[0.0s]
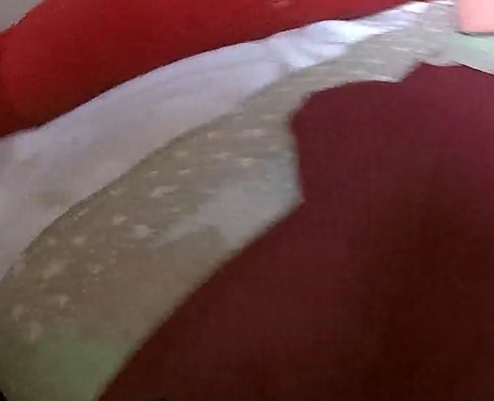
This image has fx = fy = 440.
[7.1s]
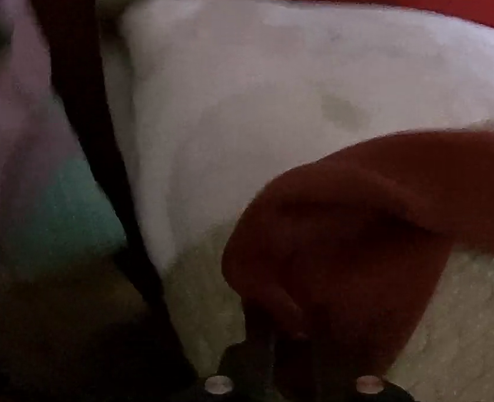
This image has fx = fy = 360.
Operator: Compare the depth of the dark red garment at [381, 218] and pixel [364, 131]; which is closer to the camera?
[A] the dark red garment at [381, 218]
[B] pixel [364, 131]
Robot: A
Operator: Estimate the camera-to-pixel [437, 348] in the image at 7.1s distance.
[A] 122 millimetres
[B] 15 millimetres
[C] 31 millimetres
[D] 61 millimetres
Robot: A
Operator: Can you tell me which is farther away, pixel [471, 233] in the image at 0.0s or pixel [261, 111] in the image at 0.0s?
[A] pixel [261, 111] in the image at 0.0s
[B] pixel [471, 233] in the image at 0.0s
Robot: A
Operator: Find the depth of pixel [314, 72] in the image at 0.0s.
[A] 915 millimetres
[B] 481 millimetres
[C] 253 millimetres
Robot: B
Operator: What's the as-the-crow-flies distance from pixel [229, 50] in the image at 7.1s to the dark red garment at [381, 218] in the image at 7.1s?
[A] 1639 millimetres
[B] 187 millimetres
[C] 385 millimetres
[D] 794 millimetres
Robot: B
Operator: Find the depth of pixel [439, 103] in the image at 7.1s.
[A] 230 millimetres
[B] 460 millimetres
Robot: A
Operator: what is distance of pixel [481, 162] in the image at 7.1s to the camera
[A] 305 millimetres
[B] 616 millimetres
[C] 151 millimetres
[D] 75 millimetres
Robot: C
